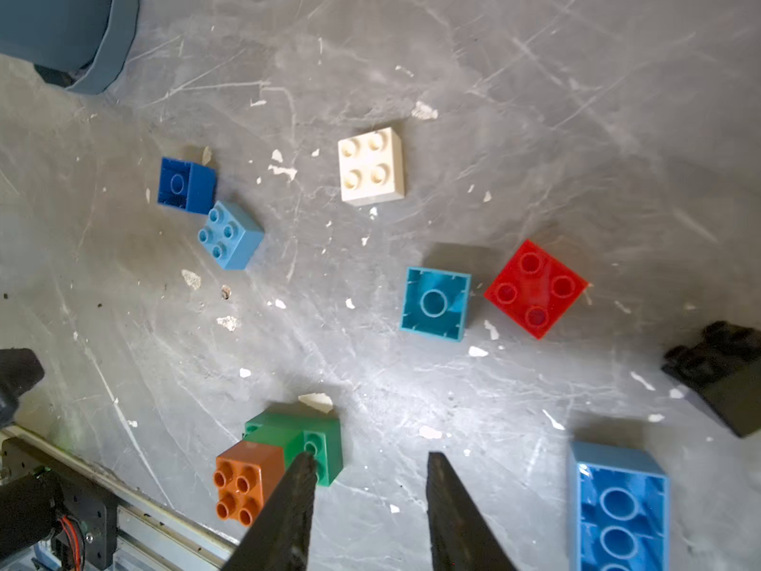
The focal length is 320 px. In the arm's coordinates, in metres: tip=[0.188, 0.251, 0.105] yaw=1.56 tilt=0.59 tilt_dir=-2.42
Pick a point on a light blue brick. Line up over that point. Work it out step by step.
Light blue brick: pixel (230, 236)
Going straight down, the gripper lands at: (434, 374)
Error right in the image ≈ -0.129 m
Error up in the image ≈ 0.077 m
Image right, in the arm's axes = (cos(yaw), sin(yaw)) = (cos(1.56), sin(1.56)) = (0.011, 1.000)
Image up, in the arm's axes = (-sin(yaw), cos(yaw)) = (-1.000, 0.011)
Move = error right × image right + error up × image up = -0.129 × (0.011, 1.000) + 0.077 × (-1.000, 0.011) = (-0.078, -0.128) m
Target = tip + move = (0.188, 0.251) + (-0.078, -0.128) = (0.110, 0.123) m
Distance to move = √((-0.078)² + (-0.128)²) = 0.150 m
Lined up before moving (within 0.02 m)? 0.150 ≥ 0.02, so no
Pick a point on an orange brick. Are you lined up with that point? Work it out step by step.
Orange brick: pixel (249, 465)
Going straight down, the gripper lands at: (434, 374)
Error right in the image ≈ -0.084 m
Error up in the image ≈ -0.040 m
Image right, in the arm's axes = (cos(yaw), sin(yaw)) = (cos(1.56), sin(1.56)) = (0.011, 1.000)
Image up, in the arm's axes = (-sin(yaw), cos(yaw)) = (-1.000, 0.011)
Move = error right × image right + error up × image up = -0.084 × (0.011, 1.000) + (-0.040) × (-1.000, 0.011) = (0.039, -0.084) m
Target = tip + move = (0.188, 0.251) + (0.039, -0.084) = (0.227, 0.167) m
Distance to move = √(0.039² + (-0.084)²) = 0.093 m
Lined up (within 0.02 m)? 0.093 ≥ 0.02, so no
